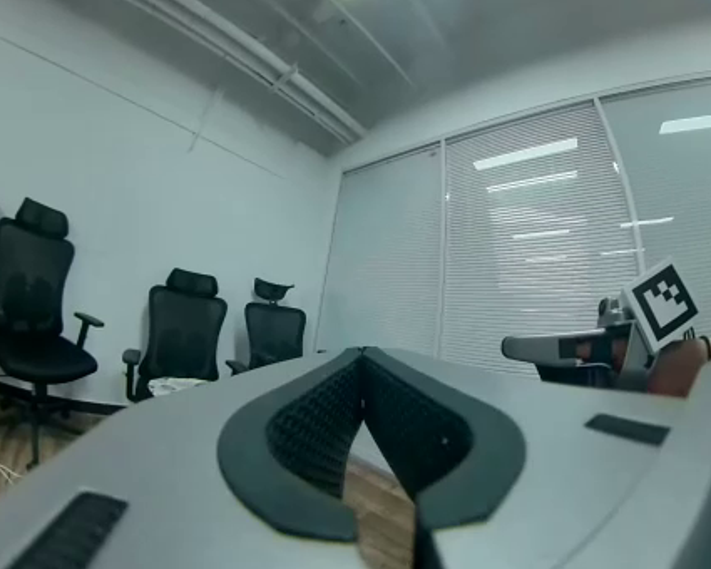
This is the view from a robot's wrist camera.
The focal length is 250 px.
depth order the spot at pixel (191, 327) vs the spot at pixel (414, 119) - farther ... The spot at pixel (414, 119)
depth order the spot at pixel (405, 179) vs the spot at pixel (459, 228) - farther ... The spot at pixel (405, 179)
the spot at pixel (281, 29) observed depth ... 1.59 m
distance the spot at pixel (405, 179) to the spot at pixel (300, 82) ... 1.16 m
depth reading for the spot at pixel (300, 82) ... 1.54 m
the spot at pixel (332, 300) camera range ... 2.15 m
